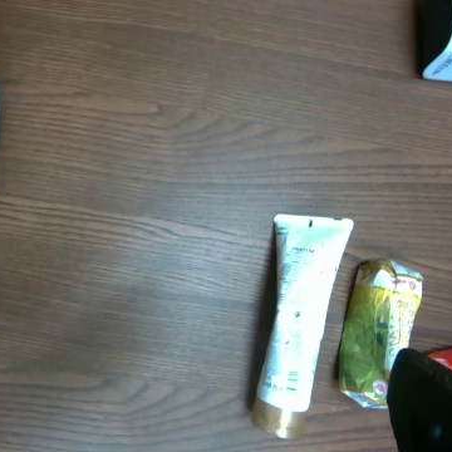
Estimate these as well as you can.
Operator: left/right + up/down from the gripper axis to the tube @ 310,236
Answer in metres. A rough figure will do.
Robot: Right: 0.14 metres and down: 0.11 metres.
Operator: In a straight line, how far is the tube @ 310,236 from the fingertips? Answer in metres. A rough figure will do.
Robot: Roughly 0.33 metres.
